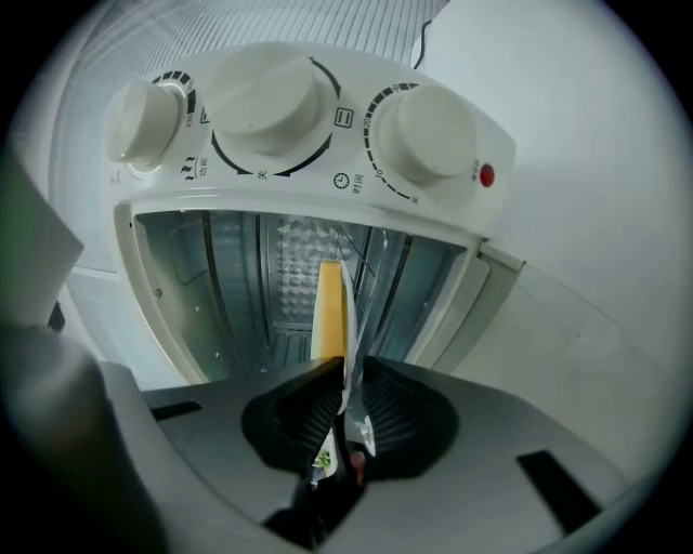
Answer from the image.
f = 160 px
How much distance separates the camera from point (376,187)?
The camera is 0.066 m from point (376,187).
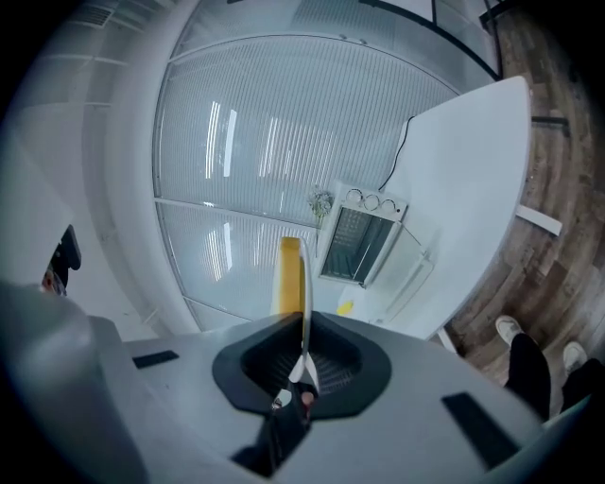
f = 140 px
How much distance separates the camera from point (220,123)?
The camera is 0.563 m from point (220,123).
